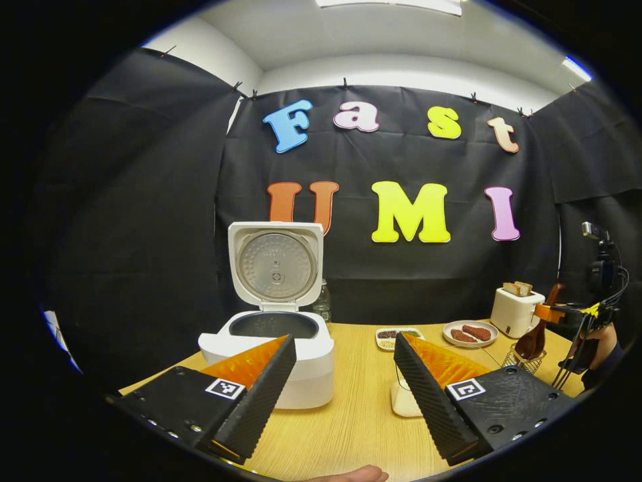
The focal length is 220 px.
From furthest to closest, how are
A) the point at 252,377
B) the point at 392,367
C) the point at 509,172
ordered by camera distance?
1. the point at 509,172
2. the point at 392,367
3. the point at 252,377

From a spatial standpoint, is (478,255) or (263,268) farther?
(478,255)

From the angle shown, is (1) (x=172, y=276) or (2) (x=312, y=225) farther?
(1) (x=172, y=276)

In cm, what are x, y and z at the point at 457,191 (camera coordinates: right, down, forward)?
(57.5, -24.5, 75.6)

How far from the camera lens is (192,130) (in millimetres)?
714

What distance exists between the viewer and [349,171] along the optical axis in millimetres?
866

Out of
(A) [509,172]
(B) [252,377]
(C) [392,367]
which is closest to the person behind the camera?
(B) [252,377]

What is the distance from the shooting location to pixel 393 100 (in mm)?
818

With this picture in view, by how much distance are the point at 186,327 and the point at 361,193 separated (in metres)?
0.988

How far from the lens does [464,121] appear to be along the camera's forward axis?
724 mm

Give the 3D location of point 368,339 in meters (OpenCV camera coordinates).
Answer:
(0.140, 0.359, 0.604)

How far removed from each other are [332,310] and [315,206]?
494 millimetres

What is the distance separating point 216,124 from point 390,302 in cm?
125.1

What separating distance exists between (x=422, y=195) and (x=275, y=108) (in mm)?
924

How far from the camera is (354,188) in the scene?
0.859m

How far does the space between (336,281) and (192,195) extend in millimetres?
740

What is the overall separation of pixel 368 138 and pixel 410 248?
58.7 cm

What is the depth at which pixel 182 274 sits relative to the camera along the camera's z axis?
0.735m

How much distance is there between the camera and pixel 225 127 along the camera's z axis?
2.894ft

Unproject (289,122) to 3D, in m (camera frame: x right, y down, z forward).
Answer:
(-0.181, -0.668, 0.919)

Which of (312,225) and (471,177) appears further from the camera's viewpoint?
(471,177)

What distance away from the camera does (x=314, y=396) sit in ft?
0.878

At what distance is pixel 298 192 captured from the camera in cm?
89.5
